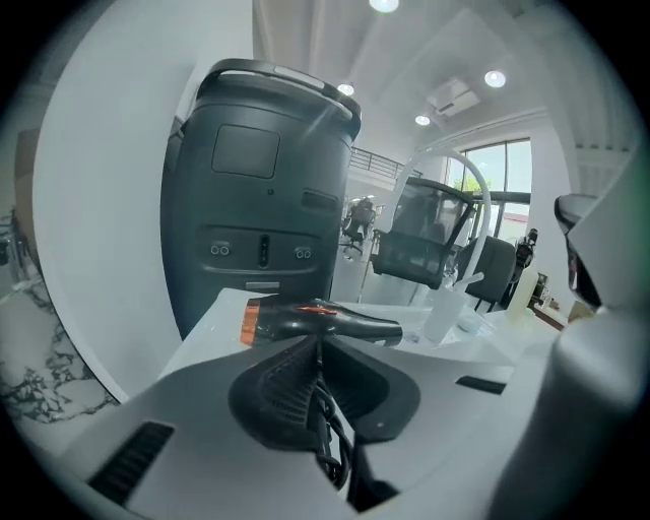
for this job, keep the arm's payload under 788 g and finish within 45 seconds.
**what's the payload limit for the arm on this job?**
under 788 g

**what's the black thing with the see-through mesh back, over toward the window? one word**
chair

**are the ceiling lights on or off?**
the ceiling lights are on.

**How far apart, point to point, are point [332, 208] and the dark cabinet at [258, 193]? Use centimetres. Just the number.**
22.6

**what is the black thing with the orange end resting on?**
a white tabletop

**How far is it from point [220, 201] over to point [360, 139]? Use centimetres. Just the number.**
725.4

